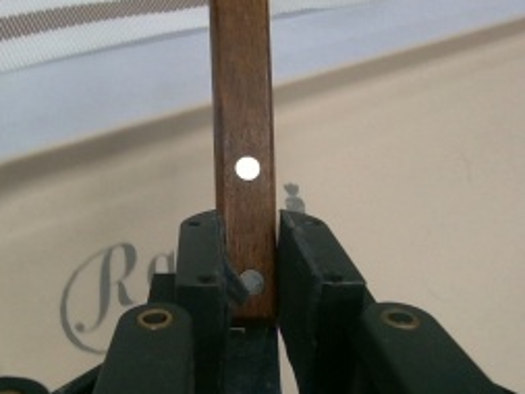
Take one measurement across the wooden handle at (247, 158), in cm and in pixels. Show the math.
True size: about 1.3 cm
Endpoints: (214, 160), (272, 158)
Apparent size = sqrt((272 - 214)^2 + (160 - 158)^2) = 58 px
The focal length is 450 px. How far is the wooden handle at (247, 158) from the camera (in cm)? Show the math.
Distance from the camera = focal length * true size / apparent size = 450 * 1.3 / 58 = 10.1 cm
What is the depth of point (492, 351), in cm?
17.7
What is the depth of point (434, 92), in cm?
23.0
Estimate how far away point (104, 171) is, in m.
0.159
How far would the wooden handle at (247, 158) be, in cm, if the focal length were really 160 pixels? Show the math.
Distance from the camera = focal length * true size / apparent size = 160 * 1.3 / 58 = 3.6 cm
